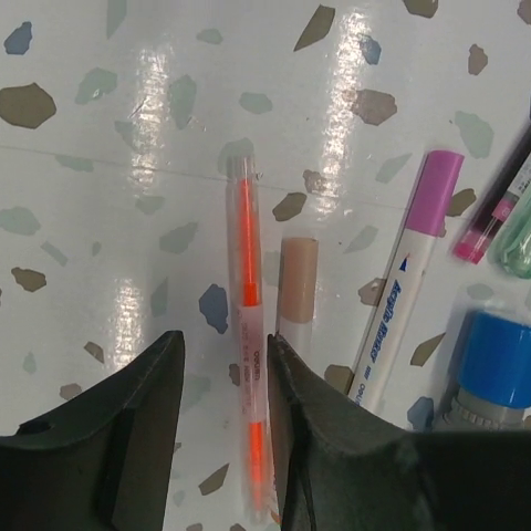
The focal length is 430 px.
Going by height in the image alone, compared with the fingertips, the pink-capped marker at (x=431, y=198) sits higher.
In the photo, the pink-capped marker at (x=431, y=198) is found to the right of the gripper.
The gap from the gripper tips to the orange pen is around 60 millimeters.
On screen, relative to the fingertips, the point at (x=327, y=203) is higher.
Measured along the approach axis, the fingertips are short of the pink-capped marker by 43 millimeters.
